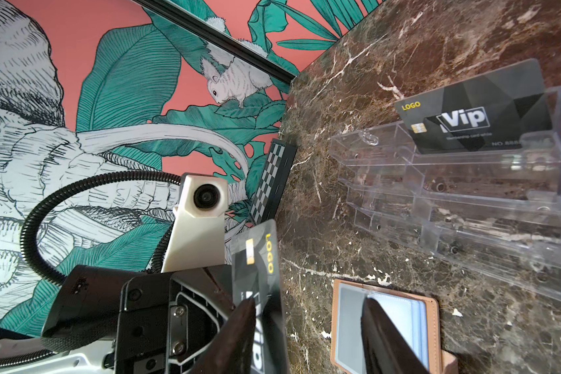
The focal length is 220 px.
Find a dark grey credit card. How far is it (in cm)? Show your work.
Location: (477, 114)
Edge pixels: (465, 79), (487, 149)
Apparent size = √((487 - 465)² + (149 - 79)²) = 73 px
Physical size ≈ 5.1 cm
Distance = focal length · physical size / apparent size = 220 · 5.1 / 73 = 15.4 cm
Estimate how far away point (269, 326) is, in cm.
8.9
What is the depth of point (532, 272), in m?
0.172
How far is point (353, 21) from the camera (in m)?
0.540
